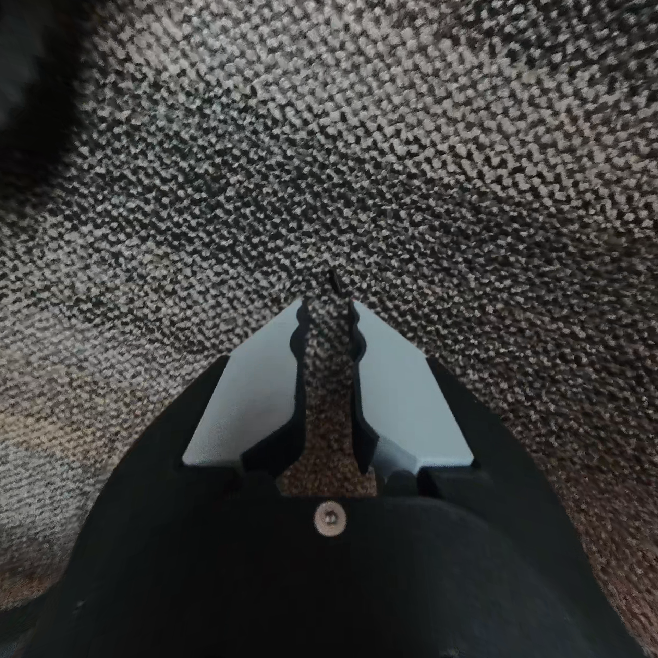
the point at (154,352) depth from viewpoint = 19.9 centimeters.
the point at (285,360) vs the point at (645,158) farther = The point at (645,158).
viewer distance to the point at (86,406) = 21.7 centimeters.
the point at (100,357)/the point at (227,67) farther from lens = The point at (100,357).
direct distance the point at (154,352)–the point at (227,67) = 18.0 centimeters.
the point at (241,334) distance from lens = 19.0 centimeters.
